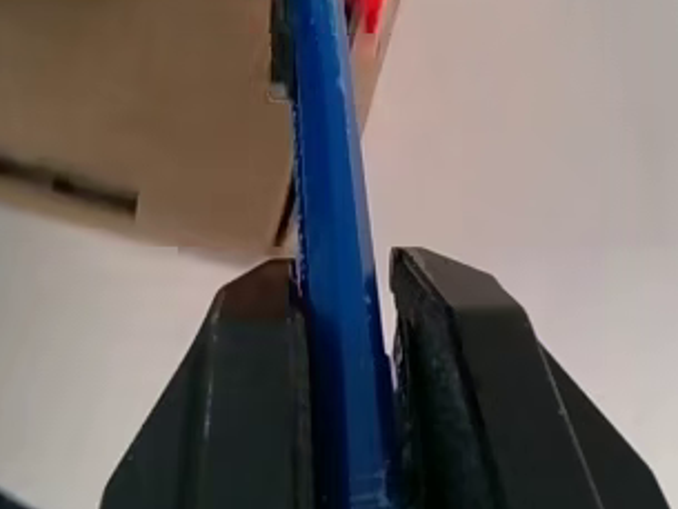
Q1. What's the distance from my viewpoint to the point at (61, 41)?
A1. 17.8 centimeters

Q2. What's the distance from my viewpoint to the point at (570, 476)?
A2. 6.5 centimeters

Q3. What's the distance from my viewpoint to the point at (372, 447)?
A3. 7.1 centimeters

Q4. What's the distance from my viewpoint to the point at (567, 158)?
A4. 23.1 centimeters

Q5. What's the distance from my viewpoint to the point at (278, 441)?
A5. 6.4 centimeters

Q6. What's the distance from my viewpoint to the point at (439, 27)?
A6. 23.9 centimeters

Q7. How far is the point at (278, 441) located from the point at (176, 167)?
A7. 11.8 centimeters

Q8. From this vantage point, how far off is the point at (176, 167)?
A8. 17.4 centimeters

